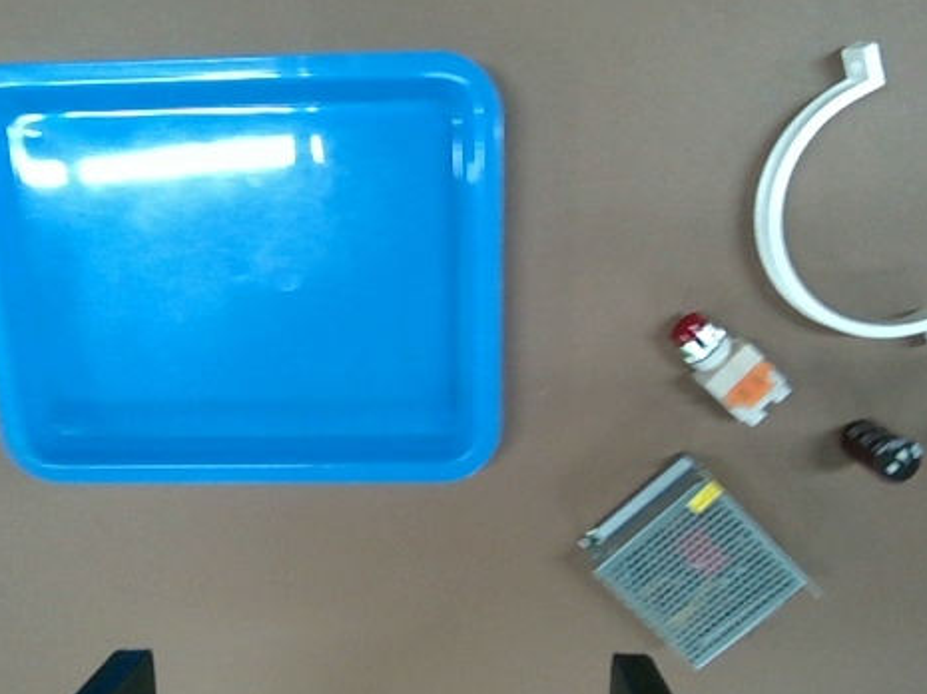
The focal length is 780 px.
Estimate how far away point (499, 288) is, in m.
0.480
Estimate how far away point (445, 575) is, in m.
0.564
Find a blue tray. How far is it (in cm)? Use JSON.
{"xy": [236, 256], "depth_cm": 50.3}
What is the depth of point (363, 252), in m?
0.500
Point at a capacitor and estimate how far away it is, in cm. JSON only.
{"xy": [870, 443], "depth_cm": 49.4}
